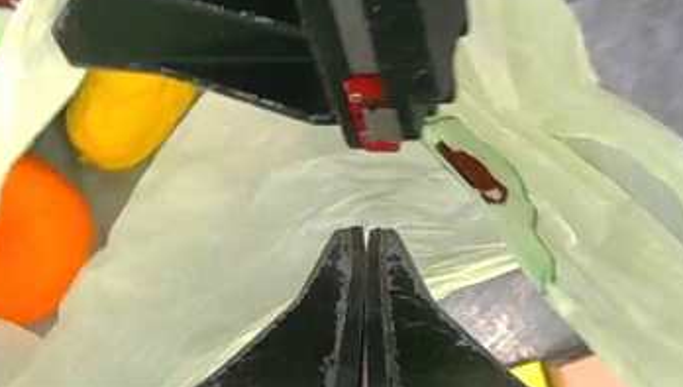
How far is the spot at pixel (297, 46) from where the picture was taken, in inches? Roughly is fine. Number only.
7
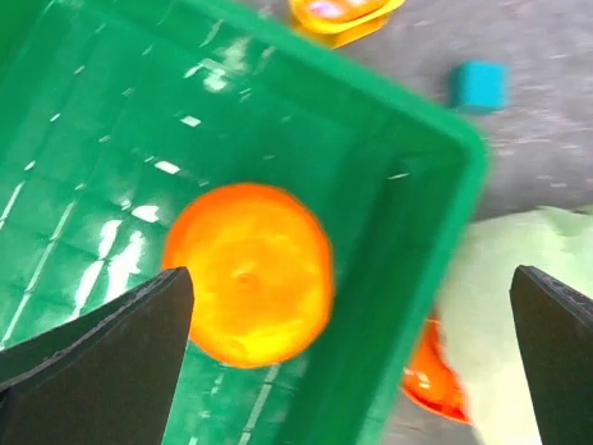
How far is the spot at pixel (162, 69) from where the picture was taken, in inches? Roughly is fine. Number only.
12
